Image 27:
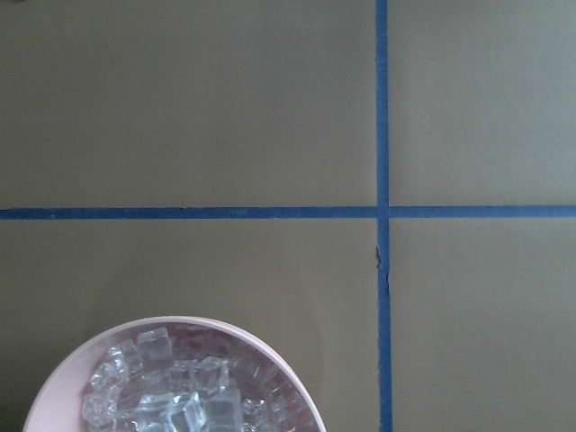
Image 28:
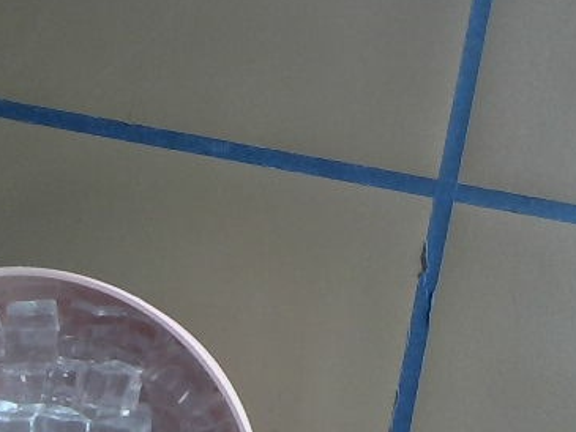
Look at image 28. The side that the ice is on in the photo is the left.
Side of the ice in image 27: left.
